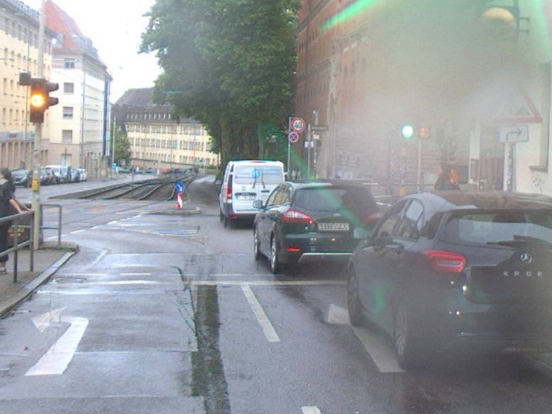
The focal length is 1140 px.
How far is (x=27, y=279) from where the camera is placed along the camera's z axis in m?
16.7

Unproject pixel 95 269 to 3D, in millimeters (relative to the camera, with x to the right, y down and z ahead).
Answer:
(-2963, 973, 19049)

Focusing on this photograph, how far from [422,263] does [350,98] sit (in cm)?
4760

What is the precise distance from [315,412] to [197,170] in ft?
111

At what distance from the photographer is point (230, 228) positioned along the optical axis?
32071 mm

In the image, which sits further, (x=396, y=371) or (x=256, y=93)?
(x=256, y=93)

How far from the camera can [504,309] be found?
8.57m

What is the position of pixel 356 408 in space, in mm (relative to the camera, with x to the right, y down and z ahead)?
(546, 1299, 7741)

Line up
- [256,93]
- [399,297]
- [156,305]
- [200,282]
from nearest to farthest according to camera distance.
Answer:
[399,297] < [156,305] < [200,282] < [256,93]

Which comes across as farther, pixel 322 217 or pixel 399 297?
pixel 322 217

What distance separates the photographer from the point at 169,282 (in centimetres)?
1674

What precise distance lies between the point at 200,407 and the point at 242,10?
69283mm

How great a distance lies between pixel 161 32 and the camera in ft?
252

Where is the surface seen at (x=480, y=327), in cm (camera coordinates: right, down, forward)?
(155, 87, 860)

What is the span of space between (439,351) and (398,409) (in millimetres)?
599

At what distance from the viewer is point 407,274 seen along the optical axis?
8.71m

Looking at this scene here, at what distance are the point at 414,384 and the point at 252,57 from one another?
63211 millimetres

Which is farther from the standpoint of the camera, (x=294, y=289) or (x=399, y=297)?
(x=294, y=289)

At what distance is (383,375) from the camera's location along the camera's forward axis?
881 centimetres

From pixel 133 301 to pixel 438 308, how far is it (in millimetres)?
6667

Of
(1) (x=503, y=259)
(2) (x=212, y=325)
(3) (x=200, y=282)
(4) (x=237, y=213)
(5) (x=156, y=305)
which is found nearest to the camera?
(1) (x=503, y=259)

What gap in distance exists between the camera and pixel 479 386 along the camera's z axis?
340 inches

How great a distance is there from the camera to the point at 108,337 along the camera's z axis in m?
11.3
